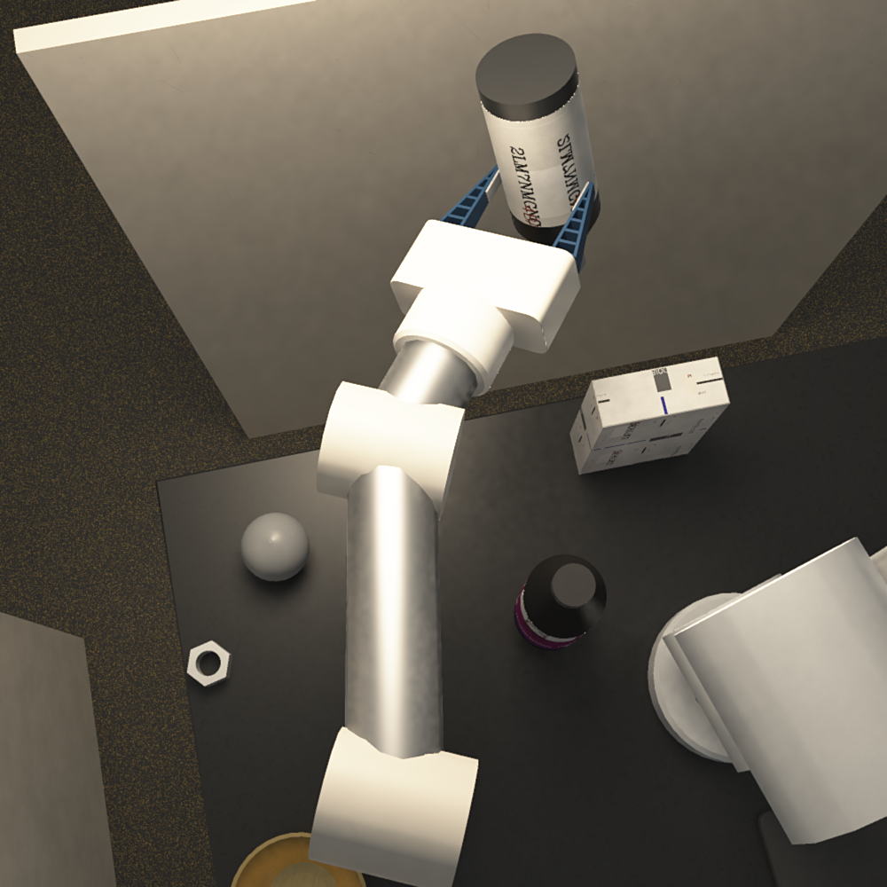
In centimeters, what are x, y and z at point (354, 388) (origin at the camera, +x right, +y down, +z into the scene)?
(-5.7, -3.5, 77.6)

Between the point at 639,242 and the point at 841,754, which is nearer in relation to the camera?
the point at 841,754

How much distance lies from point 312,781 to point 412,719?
331 millimetres

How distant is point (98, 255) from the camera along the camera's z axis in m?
2.075

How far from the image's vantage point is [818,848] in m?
0.963

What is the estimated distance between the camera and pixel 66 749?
1.713 m

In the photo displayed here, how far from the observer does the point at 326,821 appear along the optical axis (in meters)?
0.658

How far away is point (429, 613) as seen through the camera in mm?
725

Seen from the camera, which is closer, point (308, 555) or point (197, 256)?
point (308, 555)

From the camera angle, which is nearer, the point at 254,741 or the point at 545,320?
the point at 545,320

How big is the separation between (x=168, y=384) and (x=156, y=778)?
0.634 m

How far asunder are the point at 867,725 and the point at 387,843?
265mm

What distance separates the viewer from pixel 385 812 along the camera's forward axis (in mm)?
657

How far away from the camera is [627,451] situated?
3.272 feet

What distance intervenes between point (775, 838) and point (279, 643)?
431 mm

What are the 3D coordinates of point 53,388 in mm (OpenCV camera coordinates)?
(-650, -92, 2017)

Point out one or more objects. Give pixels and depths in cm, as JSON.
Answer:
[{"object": "nut", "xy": [196, 660], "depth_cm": 99.4}, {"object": "box", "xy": [647, 414], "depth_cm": 89.8}]

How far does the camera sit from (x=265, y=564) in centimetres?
97.9
